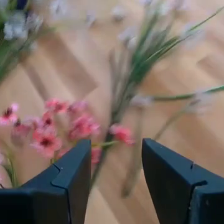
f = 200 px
**Question:** How far is the pink sprigs at (45, 133) from me, looking through this camera? Use a full sentence.
**Answer:** The range from the camera to the pink sprigs at (45, 133) is 0.291 meters.

**Question:** how far is the pink sprigs at (45, 133) from the point at (157, 137) in real life
Use a full sentence.
**Answer:** distance from the point at (157, 137) to the pink sprigs at (45, 133) is roughly 0.159 meters

**Question:** Camera-to-point at (170, 46) range? Use a full sentence.
**Answer:** The camera is separated from the point at (170, 46) by 0.327 meters.

**Question:** I'd like the distance from the camera to the point at (70, 208). Use a full sentence.
**Answer:** Relative to the camera, the point at (70, 208) sits at a depth of 0.061 meters.

